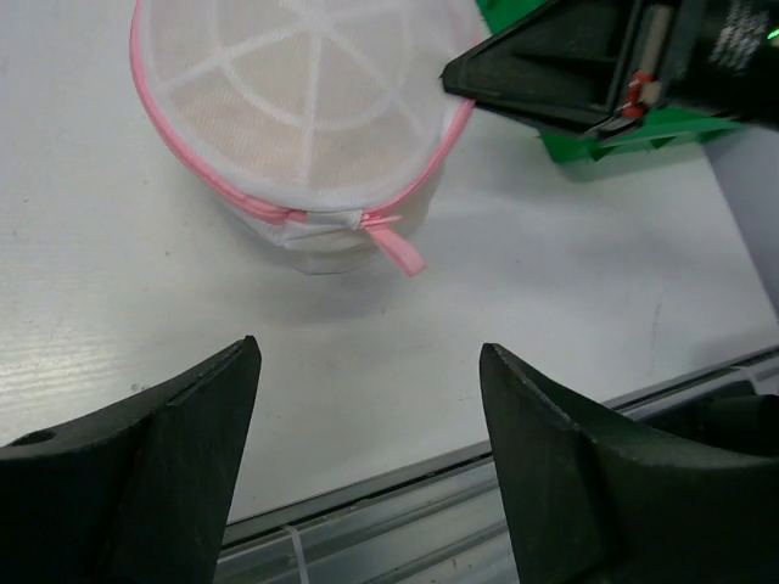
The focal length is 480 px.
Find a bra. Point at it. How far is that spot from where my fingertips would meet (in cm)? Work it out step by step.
Where the fingertips would meet: pixel (368, 351), depth: about 14.9 cm
Bra: pixel (365, 134), depth: about 21.8 cm
Ahead = object depth - fingertip depth = 21.8 - 14.9 = 6.9 cm
Right of the fingertips: about -0.4 cm
Down from the fingertips: about -9.1 cm
Distance = sqrt(ahead^2 + right^2 + down^2) = sqrt(6.9^2 + (-0.4)^2 + (-9.1)^2) = 11.4 cm
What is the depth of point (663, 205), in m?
0.563
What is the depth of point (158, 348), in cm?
27.8
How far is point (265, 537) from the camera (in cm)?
27.2
